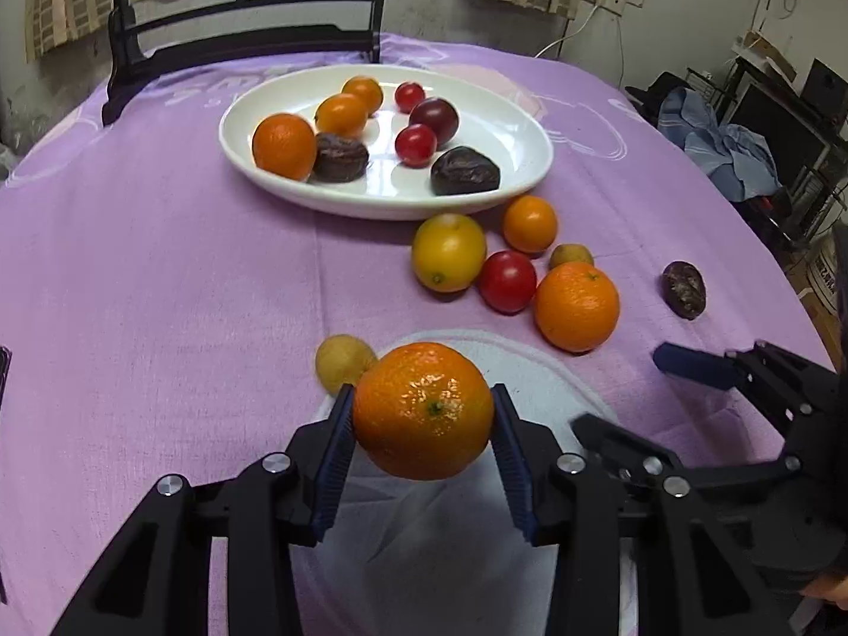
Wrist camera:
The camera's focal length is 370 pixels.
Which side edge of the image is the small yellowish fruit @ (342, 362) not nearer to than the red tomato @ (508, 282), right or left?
right

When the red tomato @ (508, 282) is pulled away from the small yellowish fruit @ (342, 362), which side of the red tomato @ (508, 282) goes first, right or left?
right

